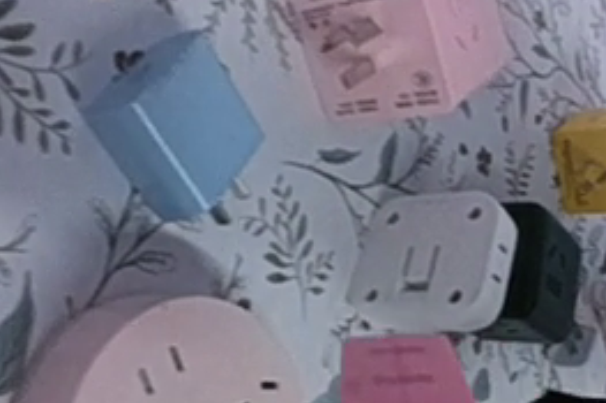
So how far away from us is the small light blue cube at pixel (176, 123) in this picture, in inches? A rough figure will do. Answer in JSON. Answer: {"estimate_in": 8}
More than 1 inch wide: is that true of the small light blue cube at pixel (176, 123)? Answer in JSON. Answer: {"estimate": true}
